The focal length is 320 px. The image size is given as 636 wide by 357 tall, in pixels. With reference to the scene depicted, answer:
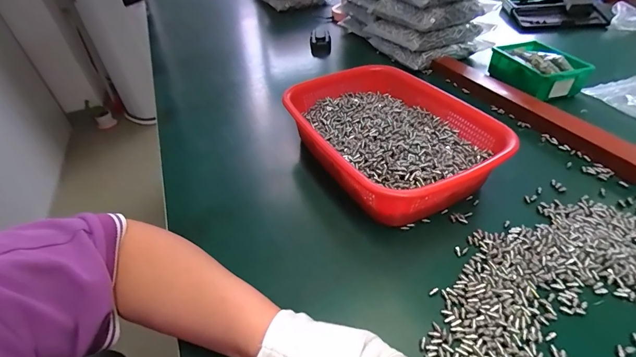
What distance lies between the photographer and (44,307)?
0.22 m

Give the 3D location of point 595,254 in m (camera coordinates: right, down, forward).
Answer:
(0.276, 0.075, 0.322)

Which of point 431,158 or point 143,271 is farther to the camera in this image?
point 431,158

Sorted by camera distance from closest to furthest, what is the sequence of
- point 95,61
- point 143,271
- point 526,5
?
1. point 143,271
2. point 526,5
3. point 95,61

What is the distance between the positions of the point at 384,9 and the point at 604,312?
2.159ft

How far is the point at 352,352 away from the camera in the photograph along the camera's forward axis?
0.21 m

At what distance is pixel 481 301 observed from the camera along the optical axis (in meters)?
0.29

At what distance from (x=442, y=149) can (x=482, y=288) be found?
0.573 ft

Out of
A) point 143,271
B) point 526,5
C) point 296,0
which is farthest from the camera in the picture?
point 296,0

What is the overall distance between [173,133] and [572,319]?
0.56m

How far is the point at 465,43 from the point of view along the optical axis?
70.0 centimetres

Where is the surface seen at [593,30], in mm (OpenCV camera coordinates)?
(696, -375, 817)

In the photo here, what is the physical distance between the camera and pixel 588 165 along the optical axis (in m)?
0.43

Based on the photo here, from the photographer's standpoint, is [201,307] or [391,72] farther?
[391,72]

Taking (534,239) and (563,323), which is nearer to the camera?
(563,323)

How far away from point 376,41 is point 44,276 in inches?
29.68

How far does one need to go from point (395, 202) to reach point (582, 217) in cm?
21.6

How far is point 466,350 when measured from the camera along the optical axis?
265 millimetres

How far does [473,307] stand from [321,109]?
0.33 metres

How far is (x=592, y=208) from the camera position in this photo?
373 millimetres

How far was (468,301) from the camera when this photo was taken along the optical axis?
0.30m

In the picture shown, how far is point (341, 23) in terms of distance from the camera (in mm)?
922

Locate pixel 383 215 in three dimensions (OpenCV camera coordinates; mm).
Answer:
(74, 42, 364)
